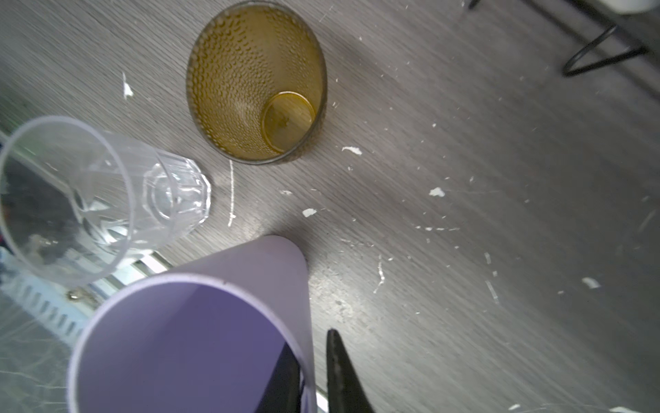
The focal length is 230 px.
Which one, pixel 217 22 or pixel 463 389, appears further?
pixel 463 389

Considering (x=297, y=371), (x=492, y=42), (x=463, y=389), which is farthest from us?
(x=463, y=389)

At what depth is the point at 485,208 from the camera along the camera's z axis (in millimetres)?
185

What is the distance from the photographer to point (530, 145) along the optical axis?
0.580ft

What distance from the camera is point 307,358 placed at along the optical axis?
0.242 feet

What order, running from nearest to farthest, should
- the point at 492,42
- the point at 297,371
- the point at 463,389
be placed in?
the point at 297,371, the point at 492,42, the point at 463,389

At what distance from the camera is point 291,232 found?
20.3 cm

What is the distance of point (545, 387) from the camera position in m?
0.19

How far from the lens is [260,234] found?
206 millimetres

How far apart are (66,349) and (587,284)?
0.47 metres

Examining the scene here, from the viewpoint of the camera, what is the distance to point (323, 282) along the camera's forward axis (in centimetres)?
20.4

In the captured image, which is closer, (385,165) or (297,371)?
(297,371)

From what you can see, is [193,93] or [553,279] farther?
[553,279]

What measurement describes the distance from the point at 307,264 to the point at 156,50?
217 millimetres

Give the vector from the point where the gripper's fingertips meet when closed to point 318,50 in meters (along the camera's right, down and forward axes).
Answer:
(0.003, -0.122, 0.017)

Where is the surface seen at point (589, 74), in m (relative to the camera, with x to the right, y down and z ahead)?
(0.200, -0.091, 0.168)

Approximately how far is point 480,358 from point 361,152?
19.2 cm

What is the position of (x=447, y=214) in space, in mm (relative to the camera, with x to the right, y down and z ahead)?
(108, 4, 188)

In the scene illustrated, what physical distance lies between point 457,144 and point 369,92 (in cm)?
8.0

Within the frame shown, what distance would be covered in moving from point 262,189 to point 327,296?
0.346 feet

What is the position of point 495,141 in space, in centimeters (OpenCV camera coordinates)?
(14.0, -4.9, 17.9)

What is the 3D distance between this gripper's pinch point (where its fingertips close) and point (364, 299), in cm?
11.8

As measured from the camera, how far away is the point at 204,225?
211mm

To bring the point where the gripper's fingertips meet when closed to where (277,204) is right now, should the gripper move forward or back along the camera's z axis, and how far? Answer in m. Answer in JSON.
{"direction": "forward", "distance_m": 0.107}

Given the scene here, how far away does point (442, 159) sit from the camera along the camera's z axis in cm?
18.4

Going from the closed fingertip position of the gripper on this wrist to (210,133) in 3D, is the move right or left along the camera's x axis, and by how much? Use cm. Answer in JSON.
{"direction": "left", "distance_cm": 5.6}

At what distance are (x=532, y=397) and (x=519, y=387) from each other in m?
0.01
